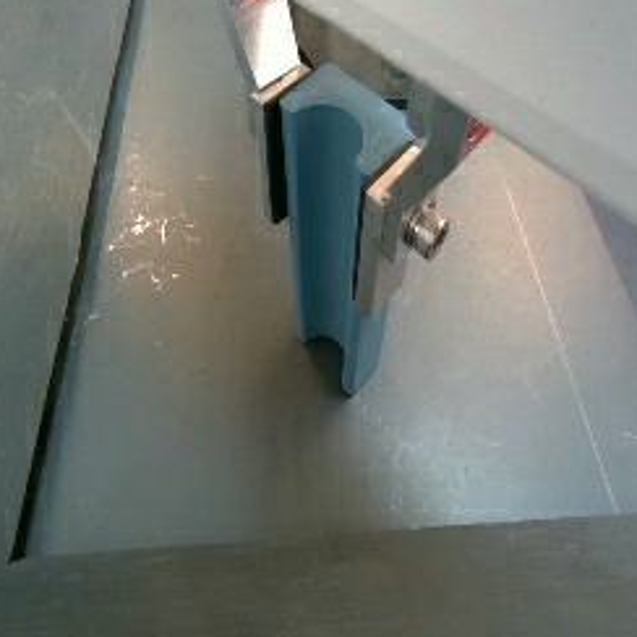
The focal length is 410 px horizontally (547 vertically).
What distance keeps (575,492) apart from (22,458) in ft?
0.785

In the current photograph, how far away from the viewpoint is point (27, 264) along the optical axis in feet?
0.625

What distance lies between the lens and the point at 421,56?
0.245ft

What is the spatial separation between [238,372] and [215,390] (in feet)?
0.042

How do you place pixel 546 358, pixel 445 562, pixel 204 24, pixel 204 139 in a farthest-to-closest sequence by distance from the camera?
pixel 204 24 → pixel 204 139 → pixel 546 358 → pixel 445 562

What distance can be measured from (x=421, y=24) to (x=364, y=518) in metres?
0.144

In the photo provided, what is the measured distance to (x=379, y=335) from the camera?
18.7 cm

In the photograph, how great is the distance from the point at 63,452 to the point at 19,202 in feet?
0.316

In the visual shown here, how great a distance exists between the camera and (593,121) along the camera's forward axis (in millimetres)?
60

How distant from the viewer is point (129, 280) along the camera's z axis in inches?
8.56

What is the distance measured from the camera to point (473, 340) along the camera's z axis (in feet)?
0.689

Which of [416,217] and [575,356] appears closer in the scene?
[416,217]

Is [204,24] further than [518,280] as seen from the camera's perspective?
Yes

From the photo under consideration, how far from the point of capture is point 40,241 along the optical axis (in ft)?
0.652

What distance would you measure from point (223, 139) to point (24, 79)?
10.9 centimetres

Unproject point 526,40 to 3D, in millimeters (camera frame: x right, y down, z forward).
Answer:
(32, -32, 62)

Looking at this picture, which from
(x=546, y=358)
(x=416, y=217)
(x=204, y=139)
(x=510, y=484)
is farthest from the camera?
(x=204, y=139)

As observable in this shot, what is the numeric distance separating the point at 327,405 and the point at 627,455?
13.9 cm

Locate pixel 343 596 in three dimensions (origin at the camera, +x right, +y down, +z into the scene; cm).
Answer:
(0.8, 7.0, 13.6)

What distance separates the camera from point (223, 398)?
19.3 cm

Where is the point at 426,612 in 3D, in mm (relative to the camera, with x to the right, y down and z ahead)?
(34, 70, 129)

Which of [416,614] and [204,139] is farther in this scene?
[204,139]

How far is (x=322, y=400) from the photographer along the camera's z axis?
7.66 inches
